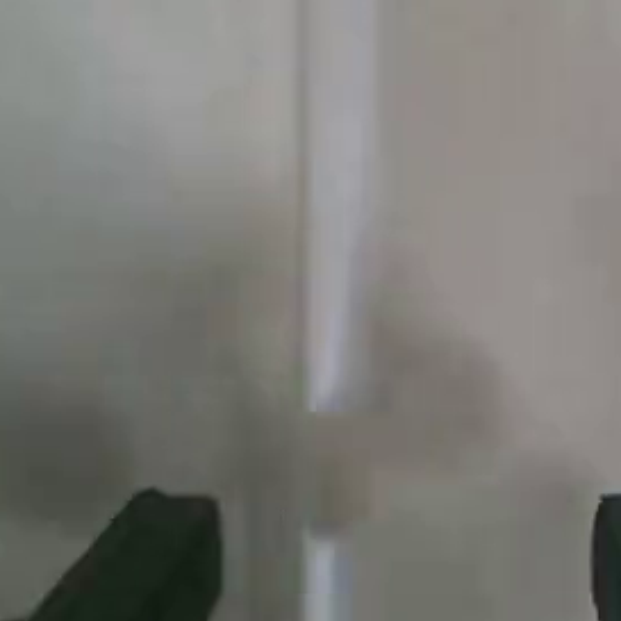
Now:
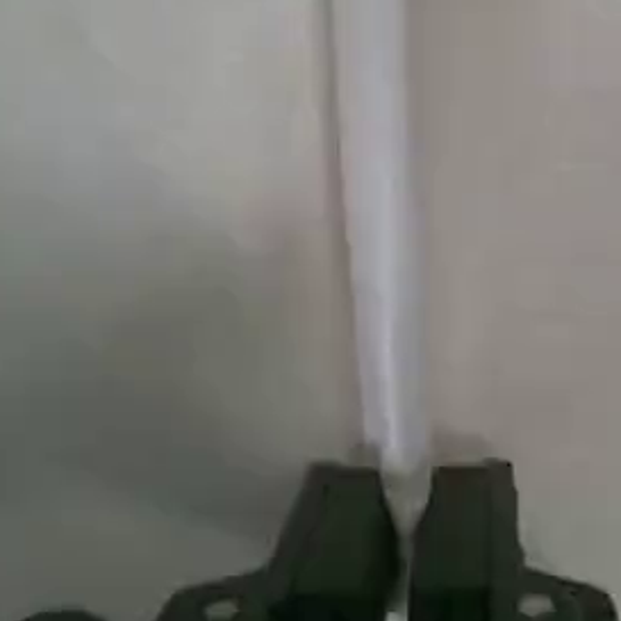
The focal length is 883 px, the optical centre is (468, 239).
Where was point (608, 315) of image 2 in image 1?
out of view
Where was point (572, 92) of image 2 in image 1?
out of view
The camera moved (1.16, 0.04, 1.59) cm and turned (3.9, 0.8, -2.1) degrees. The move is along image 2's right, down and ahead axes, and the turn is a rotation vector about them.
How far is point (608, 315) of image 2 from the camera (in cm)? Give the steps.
Same point in image 1: out of view, so can't triangulate
Estimated depth ~ 18.2 cm
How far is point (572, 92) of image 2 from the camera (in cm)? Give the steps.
Same point in image 1: out of view, so can't triangulate
Estimated depth ~ 17.7 cm
